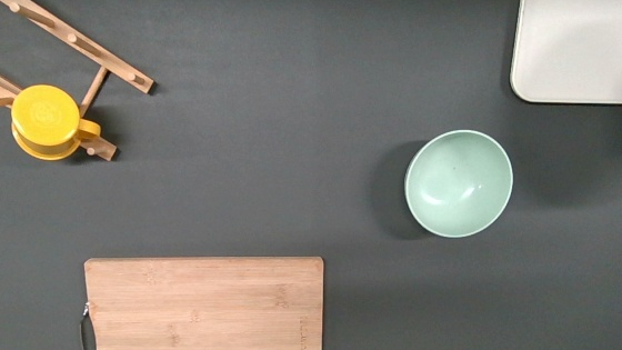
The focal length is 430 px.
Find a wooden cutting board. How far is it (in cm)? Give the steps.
Location: (201, 335)
Endpoints: (94, 335), (321, 335)
Size in pixels = 321 - 94 = 227 px
Real size ≈ 32.6 cm
Distance = focal length × real size / size in pixels = 430 × 32.6 / 227 = 61.8 cm
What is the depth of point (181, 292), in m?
0.602
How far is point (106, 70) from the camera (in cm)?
54.5
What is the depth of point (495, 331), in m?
0.634
